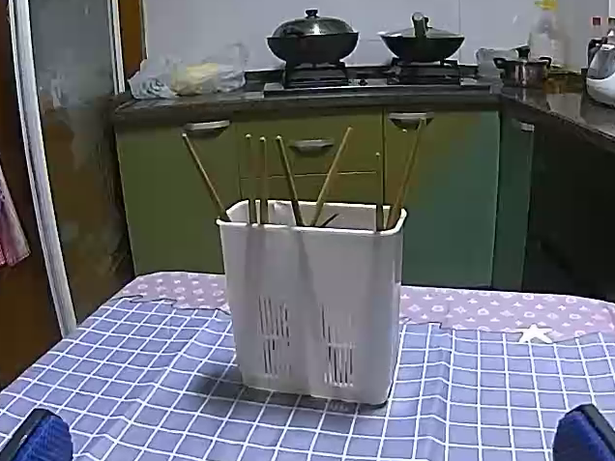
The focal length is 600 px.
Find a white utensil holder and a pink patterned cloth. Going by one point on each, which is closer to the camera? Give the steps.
White utensil holder: at (312, 293), depth ~ 46.3 cm
Pink patterned cloth: at (539, 315), depth ~ 61.8 cm
Comparison: 46.3 < 61.8
Closer to the camera: white utensil holder
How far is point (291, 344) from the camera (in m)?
0.491
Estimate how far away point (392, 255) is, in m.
0.437
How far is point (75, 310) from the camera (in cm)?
153.2
